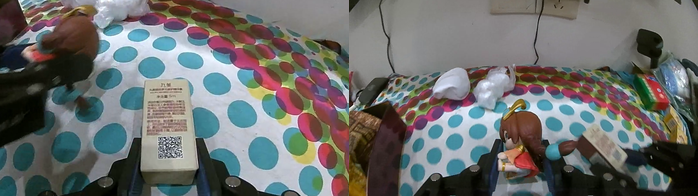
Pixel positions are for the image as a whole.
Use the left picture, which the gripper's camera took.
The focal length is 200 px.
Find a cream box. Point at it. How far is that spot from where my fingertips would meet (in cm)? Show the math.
Where the fingertips would meet: at (169, 148), depth ~ 12.9 cm
Cream box: at (168, 129), depth ~ 10.8 cm
Forward = object depth - fingertip depth = 10.8 - 12.9 = -2.1 cm
Right of the fingertips ~ 0.0 cm
Down from the fingertips ~ -1.7 cm
Straight-line distance = sqrt(forward**2 + right**2 + down**2) = sqrt((-2.1)**2 + 0.0**2 + (-1.7)**2) = 2.7 cm
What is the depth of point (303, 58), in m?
0.191
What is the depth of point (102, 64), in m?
0.183
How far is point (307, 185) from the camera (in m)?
0.105
